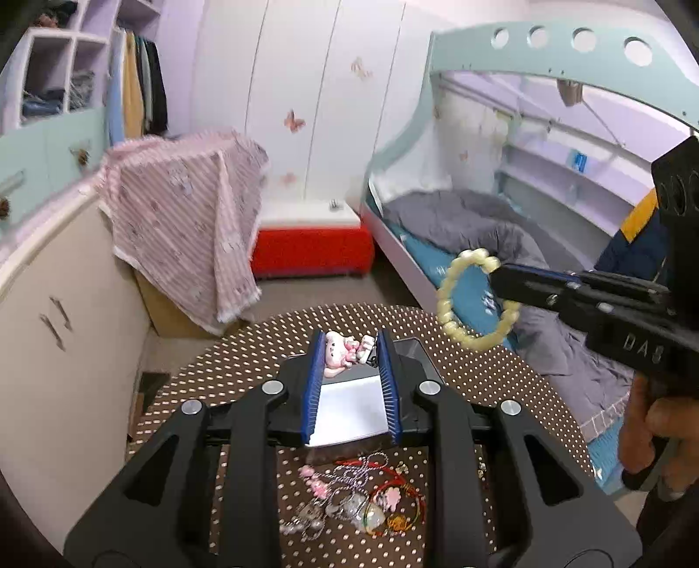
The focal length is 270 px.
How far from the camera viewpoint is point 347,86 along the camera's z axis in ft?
4.273

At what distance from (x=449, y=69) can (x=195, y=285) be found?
166.9cm

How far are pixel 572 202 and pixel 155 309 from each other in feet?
7.870

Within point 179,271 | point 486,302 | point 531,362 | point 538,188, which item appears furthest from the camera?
point 538,188

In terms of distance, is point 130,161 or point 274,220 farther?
point 274,220

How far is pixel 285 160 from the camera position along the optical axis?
4.817 feet

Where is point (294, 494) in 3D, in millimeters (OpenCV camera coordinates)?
(-51, 202, 177)

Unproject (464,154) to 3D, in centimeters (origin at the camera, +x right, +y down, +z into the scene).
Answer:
(84.6, -85.8, 175.3)

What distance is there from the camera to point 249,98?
1.189m

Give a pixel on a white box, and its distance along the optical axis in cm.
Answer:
(350, 408), 26.2 cm

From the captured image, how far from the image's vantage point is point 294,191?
1596 mm

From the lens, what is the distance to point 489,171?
6.194 ft

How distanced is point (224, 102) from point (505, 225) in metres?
1.543

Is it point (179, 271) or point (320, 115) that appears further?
point (320, 115)

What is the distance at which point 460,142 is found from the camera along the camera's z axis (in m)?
1.686

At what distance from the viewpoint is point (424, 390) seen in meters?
0.073

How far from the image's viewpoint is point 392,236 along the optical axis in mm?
1374

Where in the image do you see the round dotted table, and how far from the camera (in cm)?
(481, 375), 32.3 cm

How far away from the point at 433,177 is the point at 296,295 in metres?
1.238

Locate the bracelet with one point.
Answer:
(446, 303)
